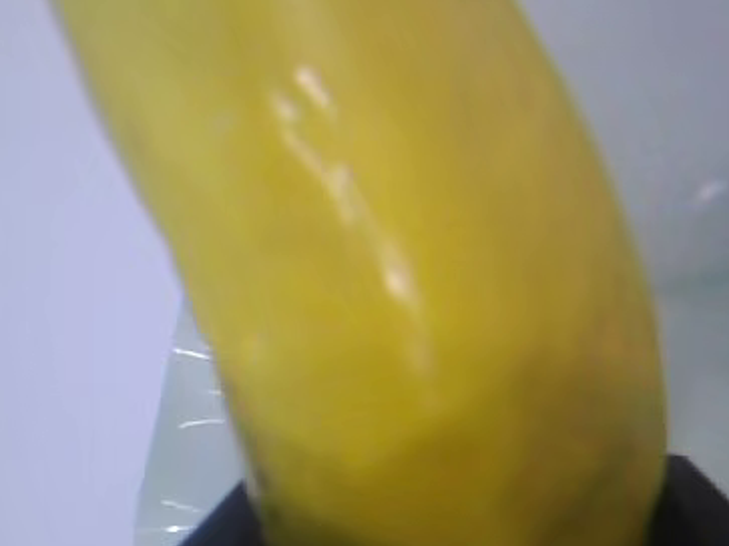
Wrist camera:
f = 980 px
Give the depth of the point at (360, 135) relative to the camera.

82 mm

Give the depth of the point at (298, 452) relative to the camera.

93 mm

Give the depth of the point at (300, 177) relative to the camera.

84 mm

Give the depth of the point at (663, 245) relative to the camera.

191 mm

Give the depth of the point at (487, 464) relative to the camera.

88 mm

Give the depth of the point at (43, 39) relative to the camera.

382 mm

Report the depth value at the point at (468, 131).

85 mm

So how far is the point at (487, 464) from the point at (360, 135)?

31 mm

